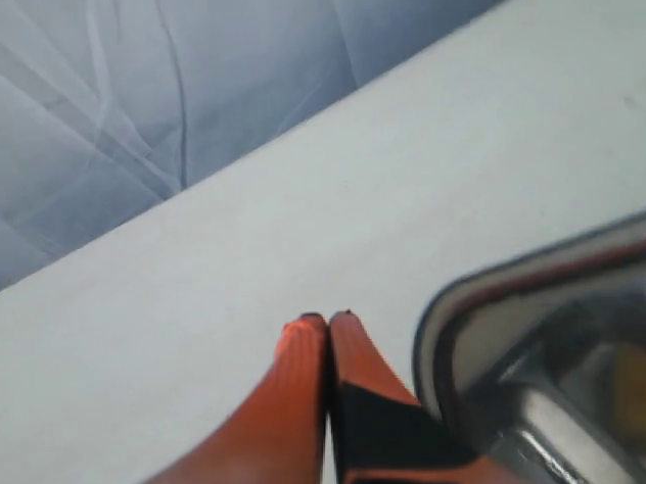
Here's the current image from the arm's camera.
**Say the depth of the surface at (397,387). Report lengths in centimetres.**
8.4 centimetres.

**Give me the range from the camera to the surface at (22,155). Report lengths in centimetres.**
47.7 centimetres.

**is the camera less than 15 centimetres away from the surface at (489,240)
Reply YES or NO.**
NO.

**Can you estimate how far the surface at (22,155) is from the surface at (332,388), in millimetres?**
485 millimetres.

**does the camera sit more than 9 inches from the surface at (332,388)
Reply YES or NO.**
NO.

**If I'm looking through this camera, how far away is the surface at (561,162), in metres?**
0.393 metres.

